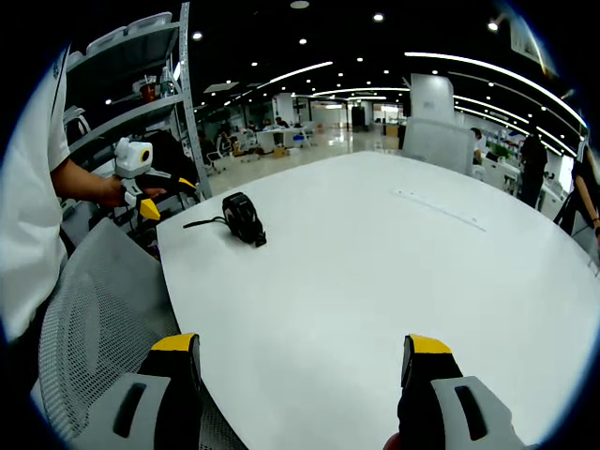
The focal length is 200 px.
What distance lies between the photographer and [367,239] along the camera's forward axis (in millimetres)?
332

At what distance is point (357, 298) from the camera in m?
0.234

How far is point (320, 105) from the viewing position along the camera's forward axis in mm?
4945

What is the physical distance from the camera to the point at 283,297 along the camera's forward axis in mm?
247

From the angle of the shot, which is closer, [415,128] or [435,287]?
[435,287]

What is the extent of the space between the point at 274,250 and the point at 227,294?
0.114 metres

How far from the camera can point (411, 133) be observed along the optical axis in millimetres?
958

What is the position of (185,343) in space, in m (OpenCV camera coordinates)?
(-0.069, 0.062, 0.089)

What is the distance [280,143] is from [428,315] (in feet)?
16.754

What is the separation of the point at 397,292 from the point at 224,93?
256.67 inches

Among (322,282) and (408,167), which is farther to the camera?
(408,167)

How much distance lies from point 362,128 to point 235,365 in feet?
19.711

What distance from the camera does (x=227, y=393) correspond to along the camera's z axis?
142 mm

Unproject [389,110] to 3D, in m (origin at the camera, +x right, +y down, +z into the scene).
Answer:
(2.557, -3.788, 4.597)

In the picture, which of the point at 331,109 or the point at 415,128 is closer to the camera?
the point at 415,128

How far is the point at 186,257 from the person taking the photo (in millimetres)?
359

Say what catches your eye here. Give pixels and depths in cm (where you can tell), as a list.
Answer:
- tape measure [243,217]: 35.7 cm
- grey mesh chair [102,309]

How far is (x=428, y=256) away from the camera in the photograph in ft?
0.907
